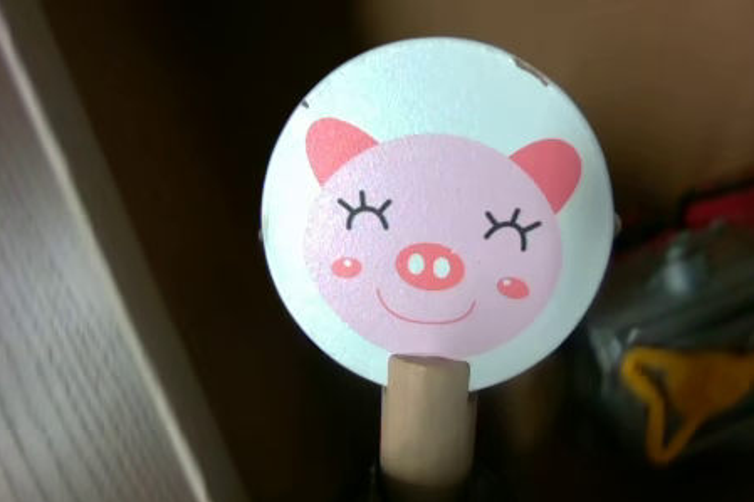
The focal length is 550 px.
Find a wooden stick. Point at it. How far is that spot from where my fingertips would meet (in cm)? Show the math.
Where the fingertips would meet: pixel (420, 500), depth ≈ 9.5 cm
Wooden stick: pixel (429, 408), depth ≈ 8.1 cm
Ahead = object depth - fingertip depth = 8.1 - 9.5 = -1.4 cm
Right of the fingertips ≈ 0.1 cm
Down from the fingertips ≈ -1.9 cm
Straight-line distance = √(ahead² + right² + down²) = √((-1.4)² + 0.1² + (-1.9)²) = 2.4 cm
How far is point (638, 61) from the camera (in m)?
0.18
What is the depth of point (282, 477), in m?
0.10
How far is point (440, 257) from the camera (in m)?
0.08
